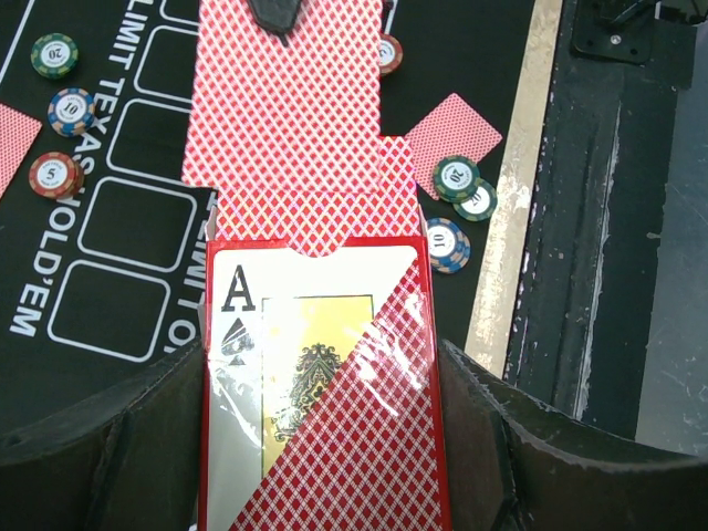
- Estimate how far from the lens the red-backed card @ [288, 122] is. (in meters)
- 0.155 m
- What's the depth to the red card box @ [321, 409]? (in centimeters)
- 12.3 cm
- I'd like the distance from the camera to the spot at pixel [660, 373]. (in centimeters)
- 38.8 cm
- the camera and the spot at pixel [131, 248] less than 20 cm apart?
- no
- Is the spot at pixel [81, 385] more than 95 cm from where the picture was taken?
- no
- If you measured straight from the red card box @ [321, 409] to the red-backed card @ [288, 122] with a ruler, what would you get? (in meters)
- 0.091 m
